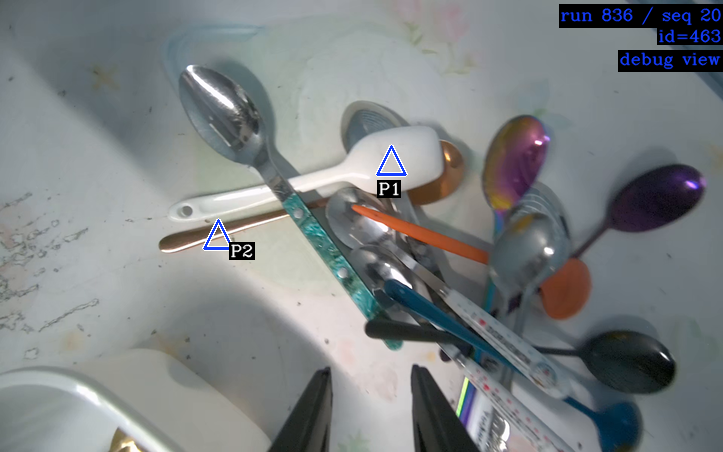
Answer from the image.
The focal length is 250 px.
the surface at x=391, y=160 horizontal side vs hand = right
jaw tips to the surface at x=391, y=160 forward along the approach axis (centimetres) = 10.4
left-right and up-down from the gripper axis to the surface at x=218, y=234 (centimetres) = 10.3 left / 0.4 up
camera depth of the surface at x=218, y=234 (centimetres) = 18.0
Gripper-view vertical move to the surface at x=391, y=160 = up
